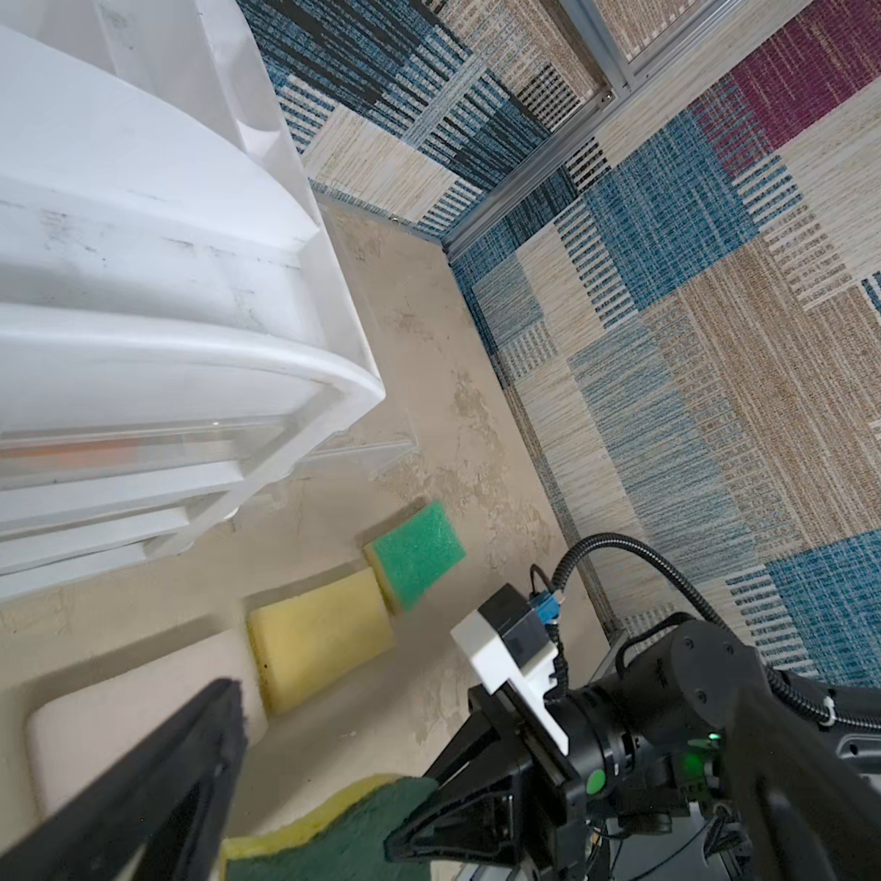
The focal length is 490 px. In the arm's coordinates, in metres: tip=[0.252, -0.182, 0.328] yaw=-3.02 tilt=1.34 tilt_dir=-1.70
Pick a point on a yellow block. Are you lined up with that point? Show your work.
Yellow block: at (316, 638)
Spot straight below the gripper: (38, 846)
Offset right in the picture: about 0.115 m
Offset up in the picture: about 0.129 m
Picture right, in the arm's axes = (cos(yaw), sin(yaw)) = (cos(-3.02), sin(-3.02)) = (-0.993, -0.121)
Picture up, in the arm's axes = (-sin(yaw), cos(yaw)) = (0.121, -0.993)
Move = offset right * picture right + offset up * picture up = 0.115 * (-0.993, -0.121) + 0.129 * (0.121, -0.993) = (-0.099, -0.142) m
Target = tip + move = (0.252, -0.182) + (-0.099, -0.142) = (0.153, -0.324) m
Distance to move = sqrt((-0.099)^2 + (-0.142)^2) = 0.173 m
Lined up (within 0.02 m)? 0.173 >= 0.02, so no
